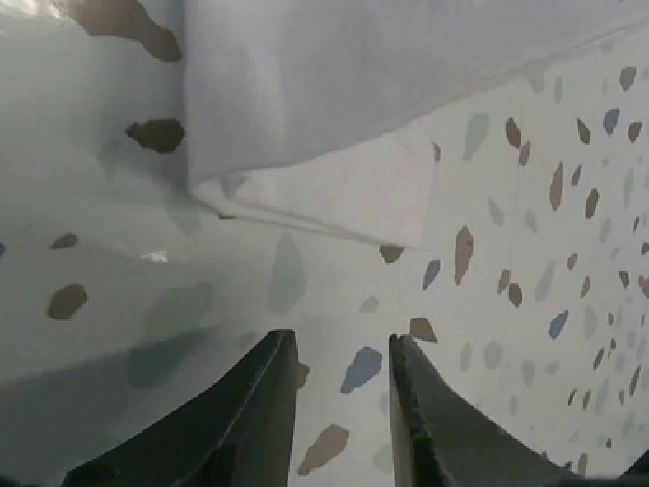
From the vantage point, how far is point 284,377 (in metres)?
0.12

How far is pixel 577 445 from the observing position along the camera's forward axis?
0.33 meters

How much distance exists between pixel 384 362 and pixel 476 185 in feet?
0.24

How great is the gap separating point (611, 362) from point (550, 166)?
14.6 centimetres

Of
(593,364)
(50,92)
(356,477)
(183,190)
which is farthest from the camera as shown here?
(593,364)

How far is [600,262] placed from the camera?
1.043ft

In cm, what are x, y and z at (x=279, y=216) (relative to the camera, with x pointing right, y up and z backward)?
(-1.1, 0.7, -16.9)

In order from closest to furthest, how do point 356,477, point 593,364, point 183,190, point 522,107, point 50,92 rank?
point 50,92 < point 183,190 < point 356,477 < point 522,107 < point 593,364

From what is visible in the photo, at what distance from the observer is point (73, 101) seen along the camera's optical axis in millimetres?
129

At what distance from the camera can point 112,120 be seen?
0.442 ft

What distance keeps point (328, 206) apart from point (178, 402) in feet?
0.21

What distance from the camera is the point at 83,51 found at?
12.8 centimetres

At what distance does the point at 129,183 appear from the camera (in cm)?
13.9

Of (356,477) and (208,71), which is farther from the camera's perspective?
(356,477)

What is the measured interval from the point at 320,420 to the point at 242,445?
0.11 meters

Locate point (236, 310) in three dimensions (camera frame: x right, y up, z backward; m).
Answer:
(-0.022, -0.017, -0.164)

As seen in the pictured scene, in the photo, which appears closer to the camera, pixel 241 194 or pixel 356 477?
pixel 241 194

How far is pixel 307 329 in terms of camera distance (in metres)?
0.18

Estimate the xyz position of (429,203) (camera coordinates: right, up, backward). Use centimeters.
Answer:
(3.5, 1.3, -21.2)

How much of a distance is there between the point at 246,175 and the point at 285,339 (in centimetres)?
4.4

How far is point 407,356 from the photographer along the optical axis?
0.12 metres

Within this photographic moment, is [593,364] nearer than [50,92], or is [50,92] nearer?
[50,92]

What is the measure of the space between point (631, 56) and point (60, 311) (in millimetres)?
291
